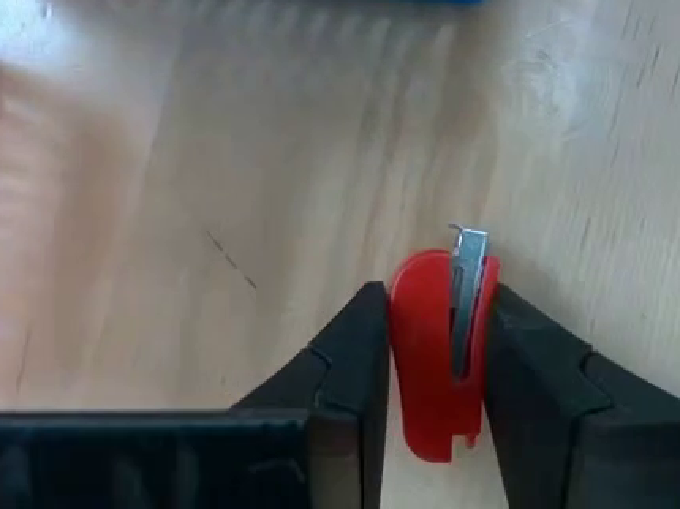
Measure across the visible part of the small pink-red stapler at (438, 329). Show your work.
Real size ≈ 3.9 cm
Edge pixels: (424, 461), (448, 251)
Size in the image = √((448 - 424)² + (461 - 251)²) = 211 px
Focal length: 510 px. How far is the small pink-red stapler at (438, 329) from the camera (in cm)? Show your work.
Depth = focal length × real size / size in the image = 510 × 3.9 / 211 = 9.4 cm
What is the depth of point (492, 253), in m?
0.100
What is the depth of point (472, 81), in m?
0.102
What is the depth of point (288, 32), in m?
0.105
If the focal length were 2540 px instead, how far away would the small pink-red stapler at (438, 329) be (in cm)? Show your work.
Depth = focal length × real size / size in the image = 2540 × 3.9 / 211 = 46.9 cm
